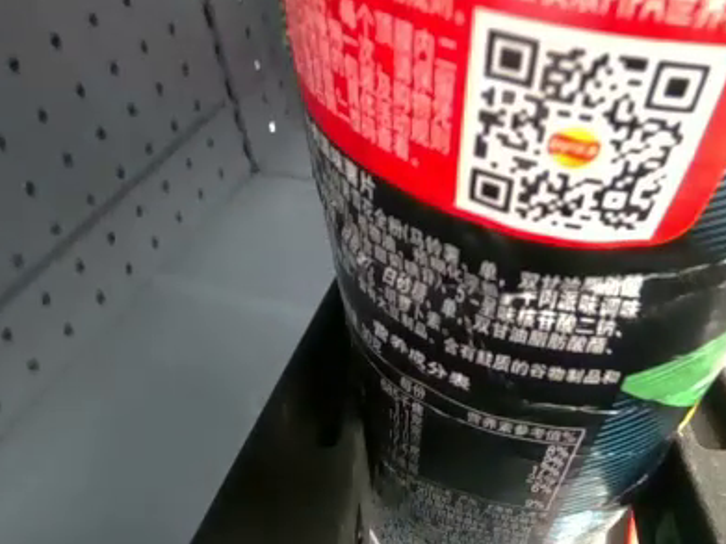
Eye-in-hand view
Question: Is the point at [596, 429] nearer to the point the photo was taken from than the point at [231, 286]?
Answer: Yes

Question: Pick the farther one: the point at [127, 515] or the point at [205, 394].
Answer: point at [205, 394]

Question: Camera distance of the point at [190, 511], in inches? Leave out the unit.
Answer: 10.5

